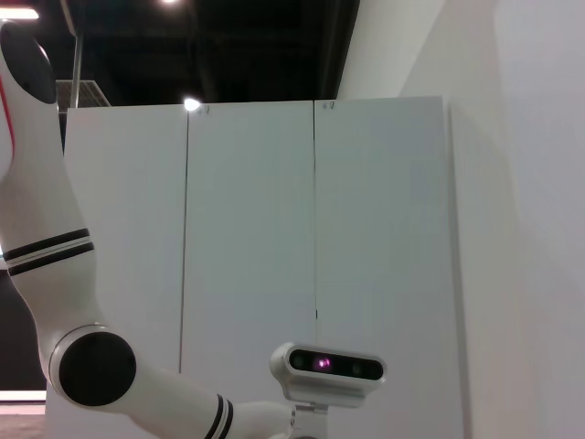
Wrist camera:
measured distance the surface at (428, 291) to the surface at (72, 165) = 1.04 metres
the surface at (387, 185)–the surface at (29, 188) distance = 1.18 metres
the surface at (72, 165) range from camera = 1.57 metres
the surface at (151, 101) distance to camera = 5.45 metres
measured distance the surface at (146, 402) to the surface at (90, 323) = 0.08 metres
larger camera distance the surface at (29, 188) or the surface at (387, 185) = the surface at (387, 185)
